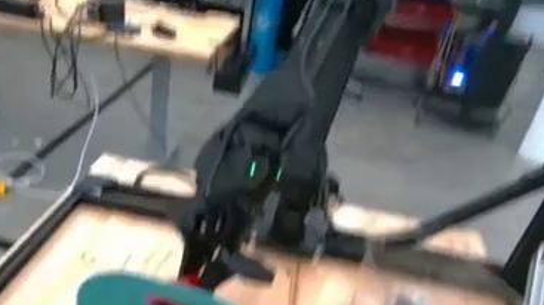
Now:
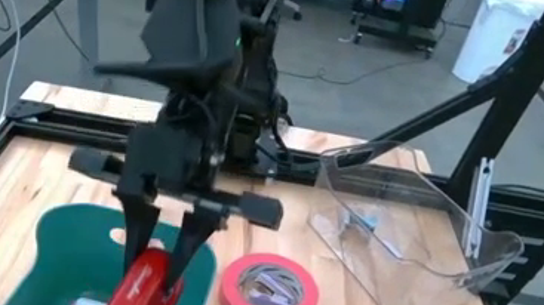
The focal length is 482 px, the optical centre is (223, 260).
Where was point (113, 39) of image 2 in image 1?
[181, 114]
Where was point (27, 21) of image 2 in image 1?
[105, 100]
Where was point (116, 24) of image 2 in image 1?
[186, 102]
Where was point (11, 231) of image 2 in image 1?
[64, 296]
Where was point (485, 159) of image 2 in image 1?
[543, 247]
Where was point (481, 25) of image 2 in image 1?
out of view
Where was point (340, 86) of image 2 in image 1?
[400, 164]
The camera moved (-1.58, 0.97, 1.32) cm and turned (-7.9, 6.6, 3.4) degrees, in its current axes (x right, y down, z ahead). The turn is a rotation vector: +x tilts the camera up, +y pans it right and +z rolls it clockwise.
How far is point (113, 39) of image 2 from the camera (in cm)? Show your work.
Match in image 1: (181, 114)
Lens distortion: small
Without the rotation = (181, 114) rotated by (7.9, -6.6, -3.4) degrees = (109, 39)
Parallax in x = 109 - 113 = -4 px, too small to triangulate
Estimated depth ≈ 310.0 cm
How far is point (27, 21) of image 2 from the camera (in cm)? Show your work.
Match in image 1: (105, 100)
Lens distortion: small
Without the rotation = (105, 100) rotated by (7.9, -6.6, -3.4) degrees = (23, 24)
Parallax in x = 23 - 27 = -4 px, too small to triangulate
Estimated depth ≈ 309.5 cm
